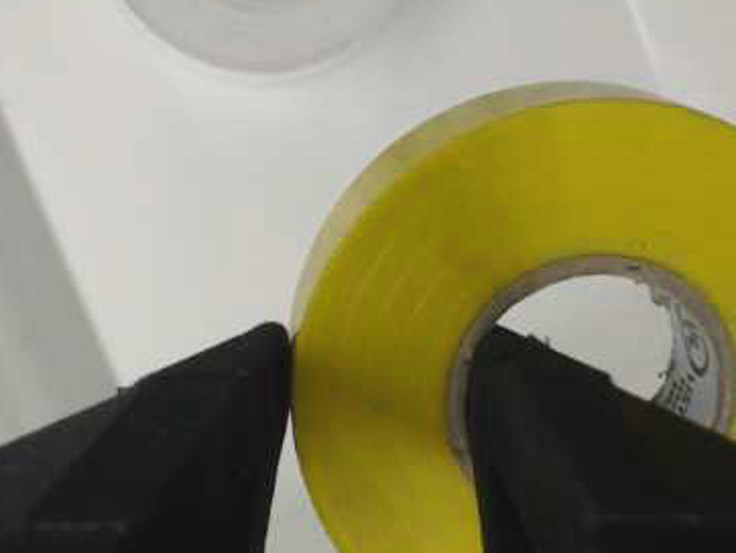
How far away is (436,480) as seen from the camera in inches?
5.93

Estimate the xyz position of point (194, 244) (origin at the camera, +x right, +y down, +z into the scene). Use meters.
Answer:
(-0.043, -0.008, 0.326)

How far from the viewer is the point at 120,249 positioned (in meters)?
0.324

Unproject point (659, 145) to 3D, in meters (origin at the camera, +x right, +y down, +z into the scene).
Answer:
(0.031, -0.014, 0.142)

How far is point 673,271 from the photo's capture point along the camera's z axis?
0.480 feet

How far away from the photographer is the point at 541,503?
10.9 centimetres

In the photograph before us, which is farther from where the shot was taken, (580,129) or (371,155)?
(371,155)

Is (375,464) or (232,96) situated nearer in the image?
(375,464)

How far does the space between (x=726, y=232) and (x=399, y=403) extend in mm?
41

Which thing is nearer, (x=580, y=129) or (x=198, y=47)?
(x=580, y=129)

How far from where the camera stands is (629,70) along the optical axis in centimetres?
34.0

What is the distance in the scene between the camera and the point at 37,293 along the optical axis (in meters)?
0.321

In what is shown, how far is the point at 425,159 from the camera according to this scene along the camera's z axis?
0.462 feet

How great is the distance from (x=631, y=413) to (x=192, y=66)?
0.227 metres

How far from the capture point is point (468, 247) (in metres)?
0.144

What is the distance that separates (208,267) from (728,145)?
0.201 metres

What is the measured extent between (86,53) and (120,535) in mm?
245

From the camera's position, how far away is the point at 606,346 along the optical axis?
1.101 ft

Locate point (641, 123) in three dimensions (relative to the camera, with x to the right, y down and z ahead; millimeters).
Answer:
(29, -16, 141)

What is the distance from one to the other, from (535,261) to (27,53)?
8.15 inches

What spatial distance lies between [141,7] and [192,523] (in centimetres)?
21.1
